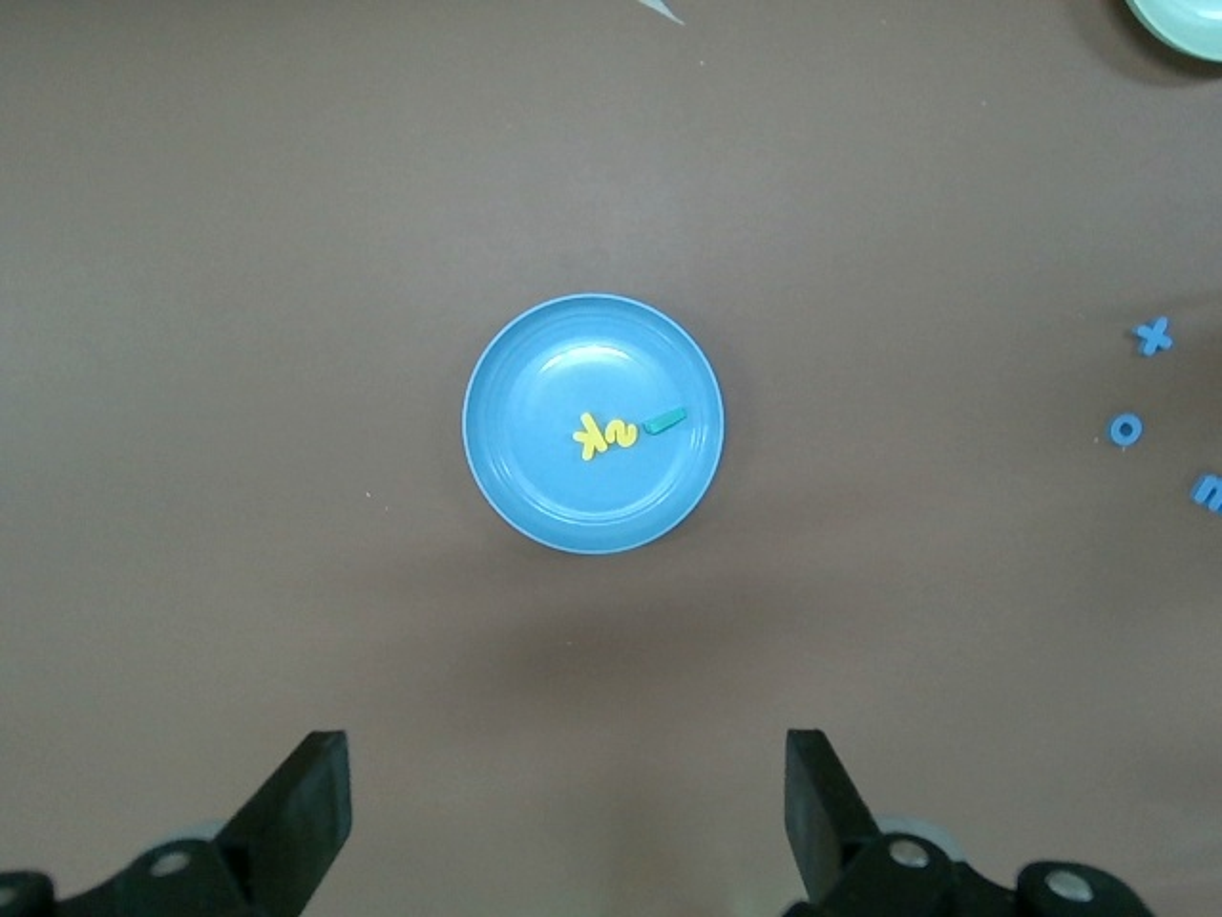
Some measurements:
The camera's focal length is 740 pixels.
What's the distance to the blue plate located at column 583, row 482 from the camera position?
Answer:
Approx. 58.2 centimeters.
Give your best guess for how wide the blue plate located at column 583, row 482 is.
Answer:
Approx. 19.7 centimeters.
